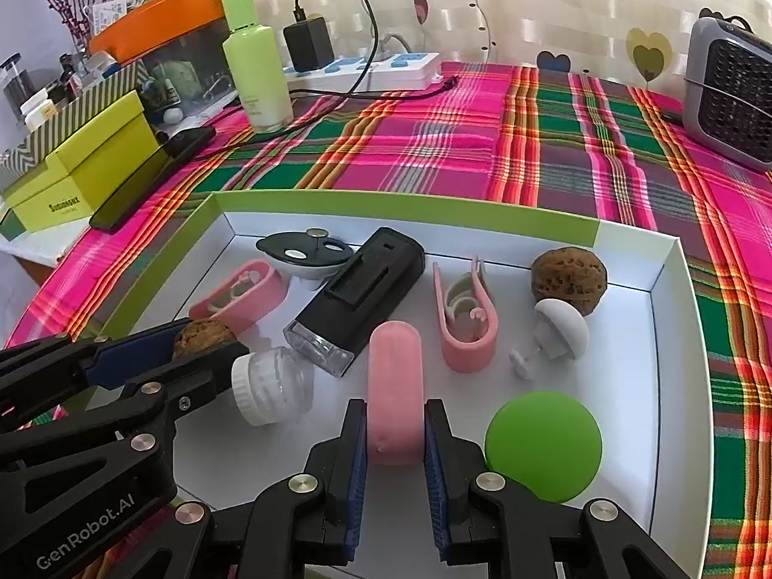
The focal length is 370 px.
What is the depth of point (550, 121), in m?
0.26
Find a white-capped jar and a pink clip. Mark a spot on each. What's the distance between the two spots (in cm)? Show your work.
White-capped jar: pixel (273, 387), depth ≈ 12.1 cm
Pink clip: pixel (395, 396), depth ≈ 11.3 cm
Gap across the image ≈ 4.2 cm
Depth gap = 12.1 - 11.3 = 0.8 cm
Total distance = √(gap across the image² + depth gap²) = √(4.2² + 0.8²) = 4.3 cm
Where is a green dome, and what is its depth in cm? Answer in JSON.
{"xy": [543, 448], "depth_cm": 8.8}
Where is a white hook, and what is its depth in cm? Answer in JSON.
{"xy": [560, 333], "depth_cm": 11.8}
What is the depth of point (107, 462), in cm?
6.4
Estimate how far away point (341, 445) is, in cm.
9.3
